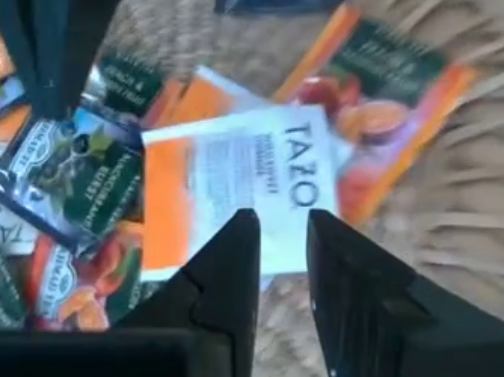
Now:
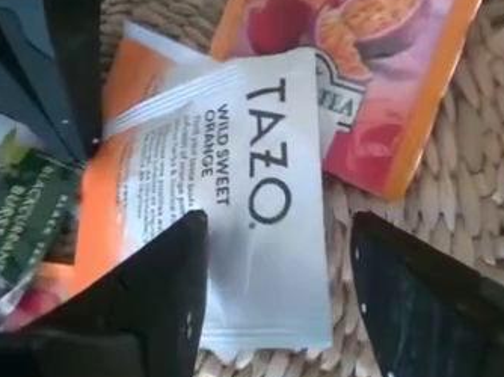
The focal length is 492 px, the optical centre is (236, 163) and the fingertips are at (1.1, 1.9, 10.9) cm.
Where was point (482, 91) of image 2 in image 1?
[430, 167]
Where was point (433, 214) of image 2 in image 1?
[391, 231]
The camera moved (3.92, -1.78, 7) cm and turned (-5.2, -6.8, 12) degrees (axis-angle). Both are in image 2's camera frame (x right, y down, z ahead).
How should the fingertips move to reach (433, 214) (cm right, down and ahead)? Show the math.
Match in image 1: (391, 231)
Lens distortion: small
With the camera's turn undone = (391, 231) rotated by (5.2, 6.8, -12) degrees = (463, 147)
Disparity in y = 147 - 214 = -67 px
Pixels from centre = 147 - 163 = -16 px
Depth = (focal length * move down - pixels from centre * move ahead) / disparity = (492 * (-1.78) - (-16) * 7) / (-67) = (-875.76 - (-112)) / (-67) = -763.76 / (-67) = 11.4 cm
Right of the camera = (x - centre x) * depth / focal length = (433 - 236) * 11.4 / 492 = 4.6 cm
Down from the camera = (y - centre y) * depth / focal length = (214 - 163) * 11.4 / 492 = 1.2 cm
From the fingertips = (right, down, depth) - fingertips = (4.6, 1.2, 11.4) - (1.1, 1.9, 10.9) = (3.5, -0.7, 0.5) cm
Would closing now pinch that exact spot? maybe
